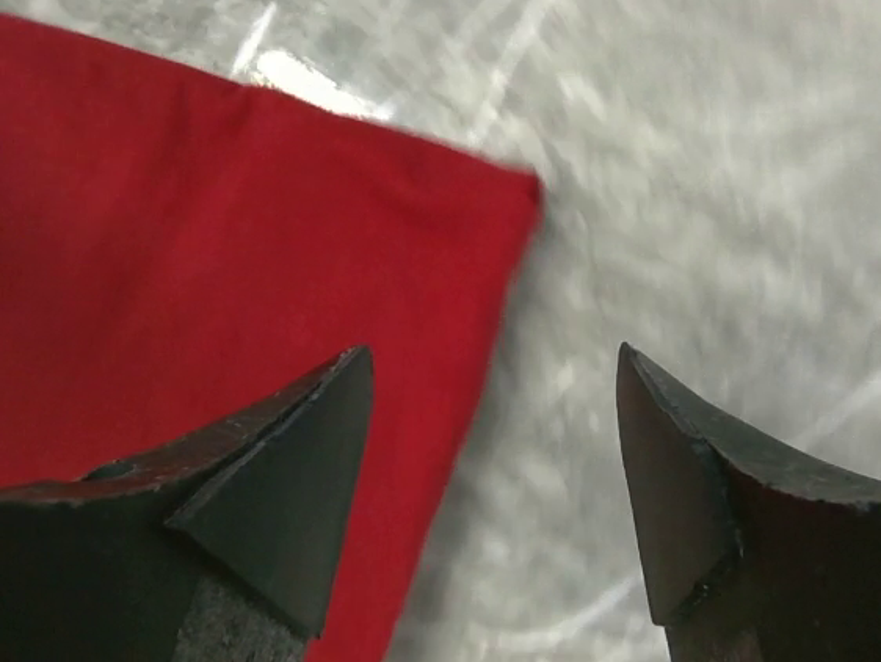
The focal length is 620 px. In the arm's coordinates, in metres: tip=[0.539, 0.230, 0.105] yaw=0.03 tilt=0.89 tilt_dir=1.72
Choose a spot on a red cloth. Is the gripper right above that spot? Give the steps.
Red cloth: at (210, 232)
Where the gripper would land: (533, 336)
Gap right in the image ≈ -0.126 m
Gap up in the image ≈ 0.039 m
Image right, in the arm's axes = (cos(yaw), sin(yaw)) = (cos(0.03), sin(0.03)) = (1.000, 0.030)
Image up, in the arm's axes = (-sin(yaw), cos(yaw)) = (-0.030, 1.000)
Move = gap right × image right + gap up × image up = -0.126 × (1.000, 0.030) + 0.039 × (-0.030, 1.000) = (-0.127, 0.035) m
Target = tip + move = (0.539, 0.230) + (-0.127, 0.035) = (0.412, 0.265) m
Length of the move = √((-0.127)² + 0.035²) = 0.132 m
Lined up (within 0.02 m)? 0.132 ≥ 0.02, so no
